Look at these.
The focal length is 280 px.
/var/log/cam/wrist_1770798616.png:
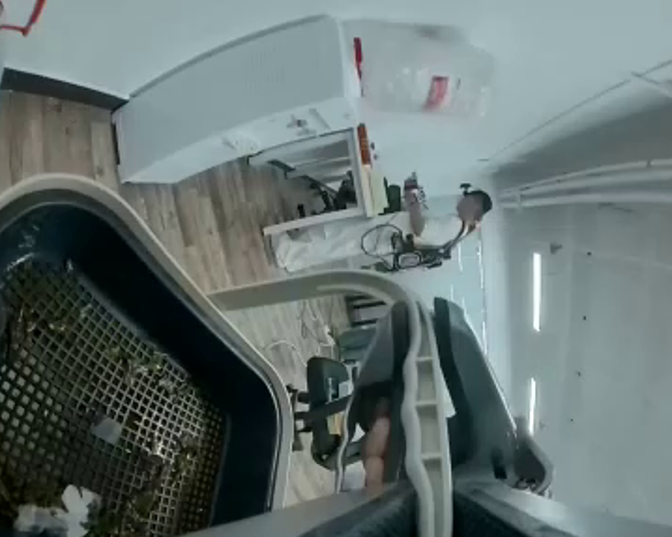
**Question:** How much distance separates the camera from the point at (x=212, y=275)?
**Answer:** 4.6 ft

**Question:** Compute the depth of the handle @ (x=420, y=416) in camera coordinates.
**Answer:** 0.3 ft

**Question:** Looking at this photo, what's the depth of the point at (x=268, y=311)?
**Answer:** 5.9 ft

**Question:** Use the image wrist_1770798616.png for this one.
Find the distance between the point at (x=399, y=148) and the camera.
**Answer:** 7.7 ft

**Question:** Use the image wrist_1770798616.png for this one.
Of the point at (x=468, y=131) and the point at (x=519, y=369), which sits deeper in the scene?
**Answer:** the point at (x=519, y=369)

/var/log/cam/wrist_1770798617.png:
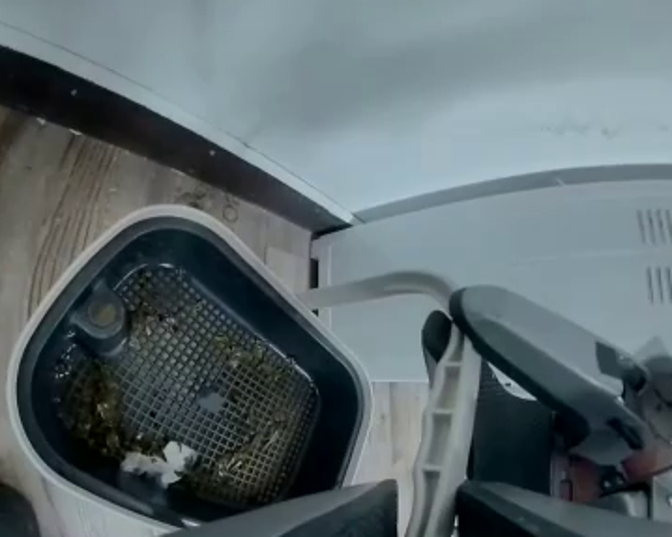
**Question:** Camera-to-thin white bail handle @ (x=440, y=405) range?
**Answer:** 0.3 ft

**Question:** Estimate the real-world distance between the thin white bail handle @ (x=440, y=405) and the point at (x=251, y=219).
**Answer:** 1.4 ft

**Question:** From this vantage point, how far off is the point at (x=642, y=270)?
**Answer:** 0.7 ft

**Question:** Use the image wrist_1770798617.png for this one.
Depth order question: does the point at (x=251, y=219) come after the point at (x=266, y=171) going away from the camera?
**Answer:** yes

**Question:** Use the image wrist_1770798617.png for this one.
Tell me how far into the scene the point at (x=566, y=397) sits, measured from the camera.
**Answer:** 0.3 ft

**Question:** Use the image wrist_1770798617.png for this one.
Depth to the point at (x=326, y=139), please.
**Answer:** 1.2 ft

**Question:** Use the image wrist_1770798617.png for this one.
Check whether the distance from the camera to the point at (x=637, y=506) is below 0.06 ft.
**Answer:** no

